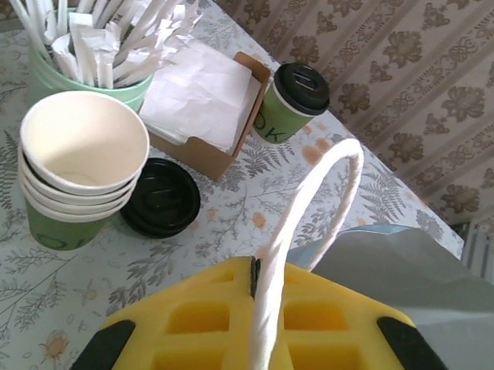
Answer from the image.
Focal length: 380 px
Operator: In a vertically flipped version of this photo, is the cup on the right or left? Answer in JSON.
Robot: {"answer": "left"}
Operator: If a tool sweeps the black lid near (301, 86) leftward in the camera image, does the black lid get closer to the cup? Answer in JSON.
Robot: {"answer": "yes"}
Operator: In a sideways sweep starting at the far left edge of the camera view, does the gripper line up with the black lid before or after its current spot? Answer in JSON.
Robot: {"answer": "after"}
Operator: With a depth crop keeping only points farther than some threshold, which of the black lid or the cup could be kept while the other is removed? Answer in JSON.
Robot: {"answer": "the black lid"}
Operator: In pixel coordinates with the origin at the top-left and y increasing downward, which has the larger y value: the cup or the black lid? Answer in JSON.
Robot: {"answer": "the cup"}
